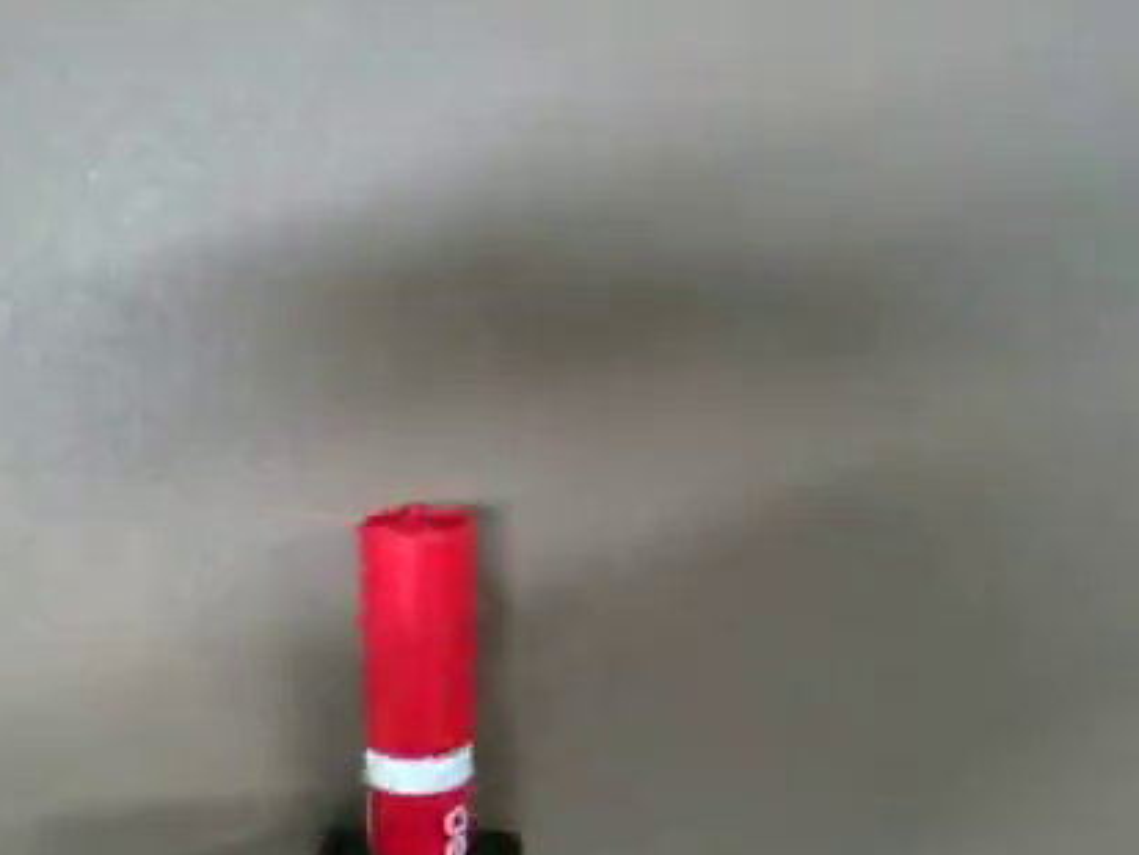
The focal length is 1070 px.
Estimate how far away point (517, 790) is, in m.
0.16
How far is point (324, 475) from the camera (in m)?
0.15
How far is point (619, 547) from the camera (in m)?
0.15
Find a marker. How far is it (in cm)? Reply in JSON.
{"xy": [417, 552], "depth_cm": 13.1}
